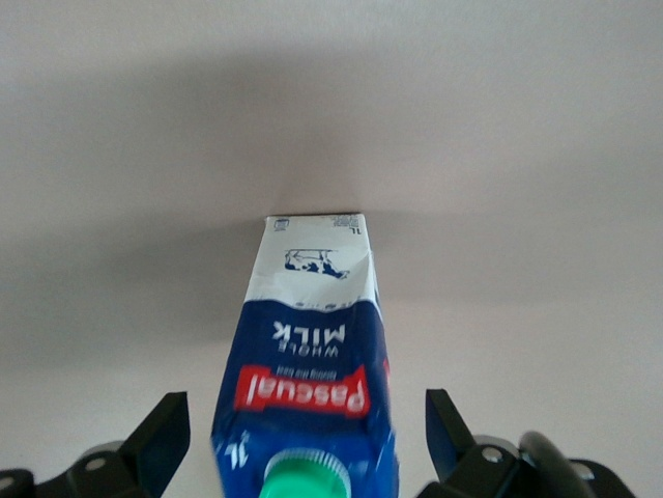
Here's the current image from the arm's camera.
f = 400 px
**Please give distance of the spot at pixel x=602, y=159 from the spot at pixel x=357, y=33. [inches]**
7.7 in

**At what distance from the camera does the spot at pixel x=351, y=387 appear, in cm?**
17.3 cm

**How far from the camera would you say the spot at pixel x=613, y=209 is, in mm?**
307 mm

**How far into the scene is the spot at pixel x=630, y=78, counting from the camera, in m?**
0.262 m

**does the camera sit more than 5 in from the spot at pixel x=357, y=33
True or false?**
true

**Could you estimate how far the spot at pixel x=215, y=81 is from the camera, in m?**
0.255 m

